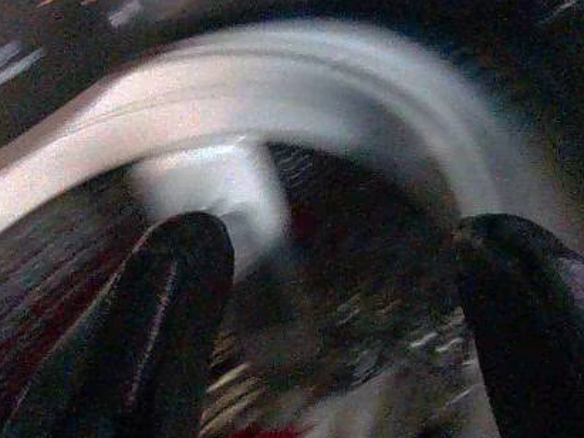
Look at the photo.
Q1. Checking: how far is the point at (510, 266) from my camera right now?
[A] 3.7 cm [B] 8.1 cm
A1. B

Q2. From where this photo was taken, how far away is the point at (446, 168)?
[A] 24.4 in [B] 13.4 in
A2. B

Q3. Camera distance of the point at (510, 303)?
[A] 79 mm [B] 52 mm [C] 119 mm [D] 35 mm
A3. A

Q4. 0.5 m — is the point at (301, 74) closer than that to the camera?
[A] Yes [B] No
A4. A

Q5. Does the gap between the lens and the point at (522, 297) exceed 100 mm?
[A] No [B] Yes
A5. A

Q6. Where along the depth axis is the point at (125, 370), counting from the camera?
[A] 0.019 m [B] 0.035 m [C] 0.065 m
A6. C

